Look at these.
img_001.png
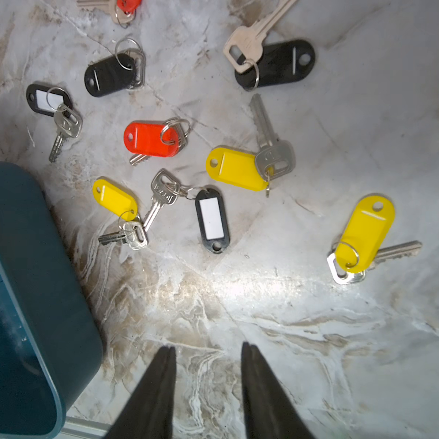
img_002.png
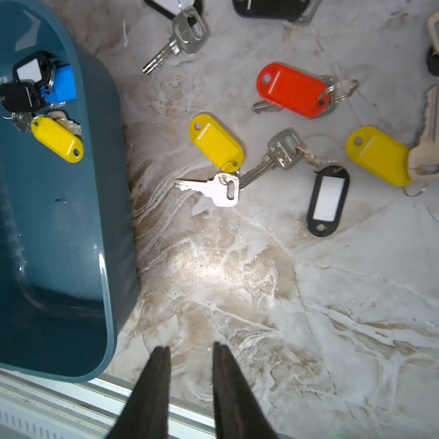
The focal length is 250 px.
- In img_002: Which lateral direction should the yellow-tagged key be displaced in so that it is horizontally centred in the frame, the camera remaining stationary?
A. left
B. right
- A. left
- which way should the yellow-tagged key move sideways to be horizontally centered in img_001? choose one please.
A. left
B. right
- A. left
